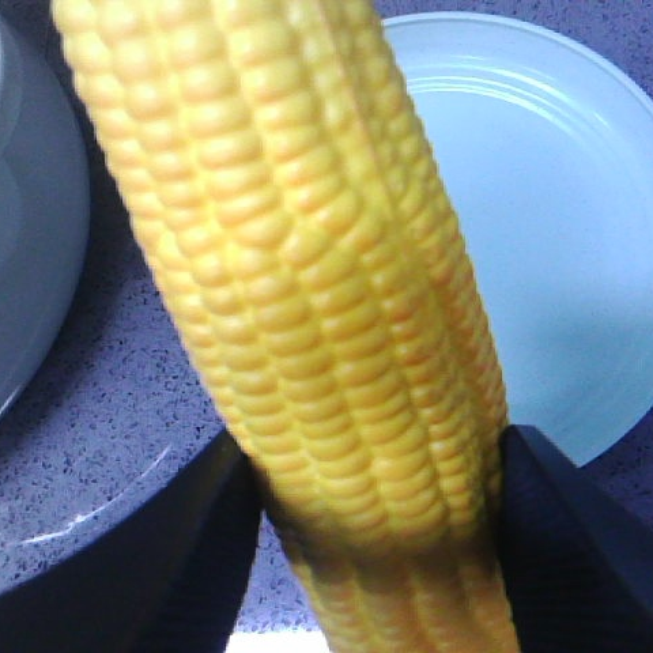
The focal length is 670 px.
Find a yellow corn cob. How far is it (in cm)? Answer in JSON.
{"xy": [259, 128], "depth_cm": 7.9}
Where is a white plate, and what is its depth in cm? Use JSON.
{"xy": [567, 173], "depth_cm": 26.8}
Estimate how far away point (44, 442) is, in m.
0.267
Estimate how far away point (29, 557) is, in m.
0.254
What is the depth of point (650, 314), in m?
0.244
